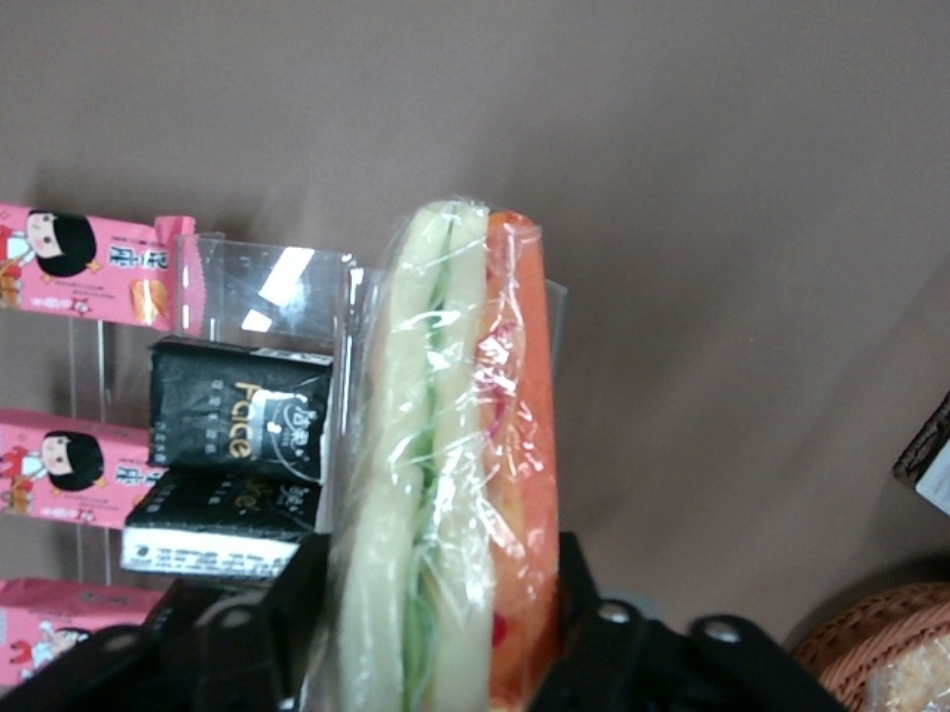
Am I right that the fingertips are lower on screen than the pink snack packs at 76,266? Yes
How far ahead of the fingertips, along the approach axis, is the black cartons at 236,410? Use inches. 3.0 in
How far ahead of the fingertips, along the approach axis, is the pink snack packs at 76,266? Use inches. 4.8 in
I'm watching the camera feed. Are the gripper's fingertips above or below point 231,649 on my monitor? Above
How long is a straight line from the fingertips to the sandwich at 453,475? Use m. 0.041 m
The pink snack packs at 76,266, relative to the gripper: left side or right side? Left
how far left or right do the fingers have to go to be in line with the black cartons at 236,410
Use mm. 89 mm left
